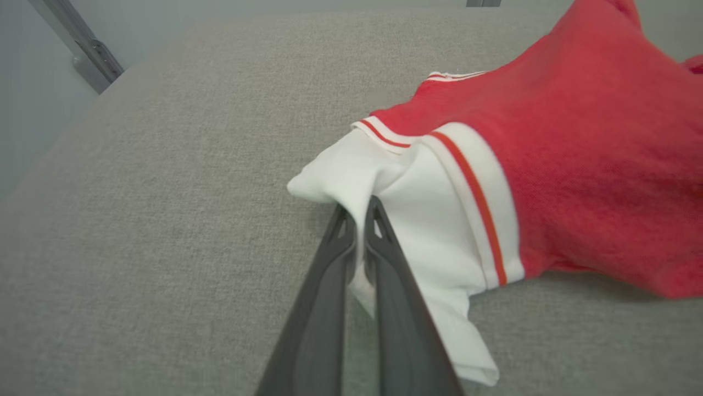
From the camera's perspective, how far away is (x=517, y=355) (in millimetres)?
115

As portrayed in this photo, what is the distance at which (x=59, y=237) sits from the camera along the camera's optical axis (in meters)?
0.168

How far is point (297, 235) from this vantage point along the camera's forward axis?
15.1cm

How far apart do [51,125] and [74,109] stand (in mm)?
66

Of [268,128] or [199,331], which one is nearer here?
[199,331]

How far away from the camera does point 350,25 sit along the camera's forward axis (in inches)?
11.73

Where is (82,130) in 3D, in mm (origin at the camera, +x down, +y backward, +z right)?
(-56, -240, -252)

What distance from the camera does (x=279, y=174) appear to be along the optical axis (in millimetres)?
176

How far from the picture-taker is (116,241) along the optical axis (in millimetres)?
160

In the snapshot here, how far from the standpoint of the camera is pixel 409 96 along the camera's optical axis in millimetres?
207

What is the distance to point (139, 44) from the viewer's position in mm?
708

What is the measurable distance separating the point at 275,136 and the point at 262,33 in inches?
7.39

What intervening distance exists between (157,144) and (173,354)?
155 mm

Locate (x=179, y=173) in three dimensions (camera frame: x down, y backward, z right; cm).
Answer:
(-1.1, -18.6, -11.9)

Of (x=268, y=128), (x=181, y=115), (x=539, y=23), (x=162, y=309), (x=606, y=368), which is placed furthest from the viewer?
(x=539, y=23)

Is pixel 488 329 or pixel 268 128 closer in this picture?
pixel 488 329

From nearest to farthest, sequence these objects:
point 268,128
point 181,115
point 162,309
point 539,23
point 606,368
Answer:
point 606,368, point 162,309, point 268,128, point 181,115, point 539,23

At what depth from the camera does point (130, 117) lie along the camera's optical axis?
9.30 inches

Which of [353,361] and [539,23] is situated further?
[539,23]

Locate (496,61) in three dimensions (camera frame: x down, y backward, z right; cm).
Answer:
(-11.0, -22.7, 12.5)

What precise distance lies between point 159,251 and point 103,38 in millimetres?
899

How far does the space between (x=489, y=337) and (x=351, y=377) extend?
0.064m

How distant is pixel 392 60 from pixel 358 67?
0.032 m
